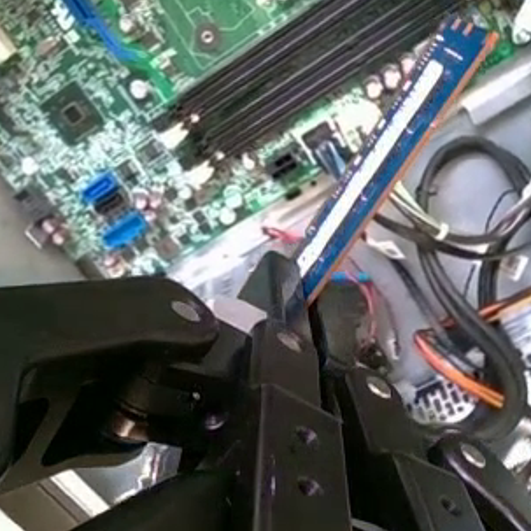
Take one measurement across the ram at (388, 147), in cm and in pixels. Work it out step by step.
Real size ≈ 6.0 cm
Edges: (300, 272), (475, 25)
Size in pixels = sqrt((475 - 300)^2 + (272 - 25)^2) = 303 px
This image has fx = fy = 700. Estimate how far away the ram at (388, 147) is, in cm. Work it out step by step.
Depth = focal length * real size / size in pixels = 700 * 6.0 / 303 = 13.9 cm
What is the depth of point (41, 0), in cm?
29.8
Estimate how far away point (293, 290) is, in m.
0.145
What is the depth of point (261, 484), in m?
0.080
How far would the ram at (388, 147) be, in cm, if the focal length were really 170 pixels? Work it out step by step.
Depth = focal length * real size / size in pixels = 170 * 6.0 / 303 = 3.4 cm
